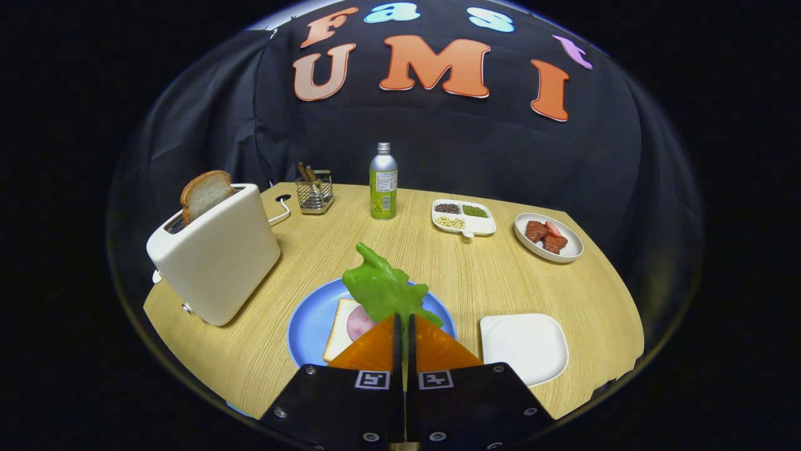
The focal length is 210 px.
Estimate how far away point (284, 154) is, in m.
0.83
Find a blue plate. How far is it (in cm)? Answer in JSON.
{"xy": [315, 312], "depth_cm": 23.5}
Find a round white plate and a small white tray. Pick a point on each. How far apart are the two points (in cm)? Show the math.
Round white plate: at (571, 251), depth ≈ 40.9 cm
Small white tray: at (479, 226), depth ≈ 48.1 cm
Gap in the image plane ≈ 26.7 cm
Depth gap = 48.1 - 40.9 = 7.2 cm
Distance = √(gap in the image plane² + depth gap²) = √(26.7² + 7.2²) = 27.7 cm
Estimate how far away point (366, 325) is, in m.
0.22
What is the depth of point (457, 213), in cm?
53.2
